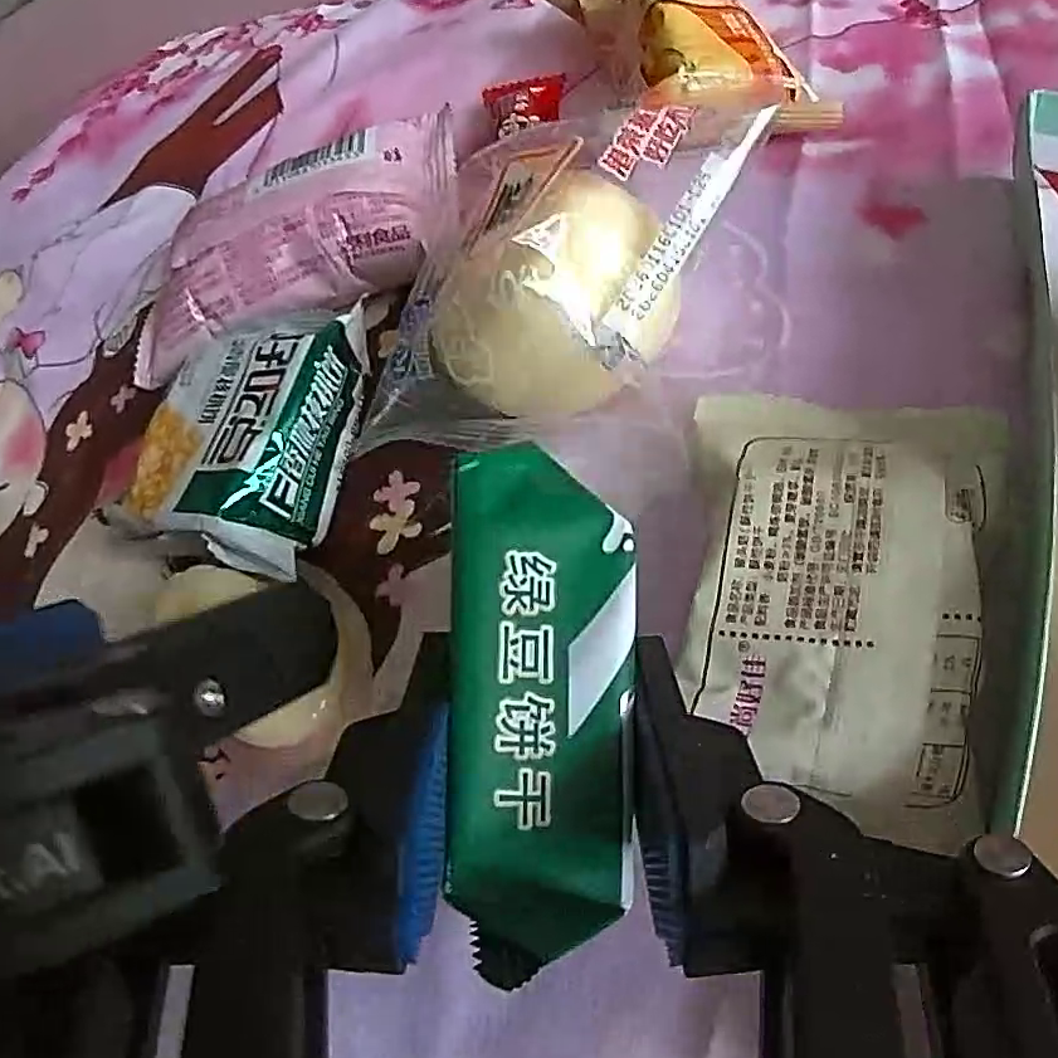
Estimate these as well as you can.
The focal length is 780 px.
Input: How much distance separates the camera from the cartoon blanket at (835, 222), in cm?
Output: ~17.8 centimetres
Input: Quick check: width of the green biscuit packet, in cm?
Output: ~2.4 centimetres
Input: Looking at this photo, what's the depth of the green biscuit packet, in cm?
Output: ~10.1 centimetres
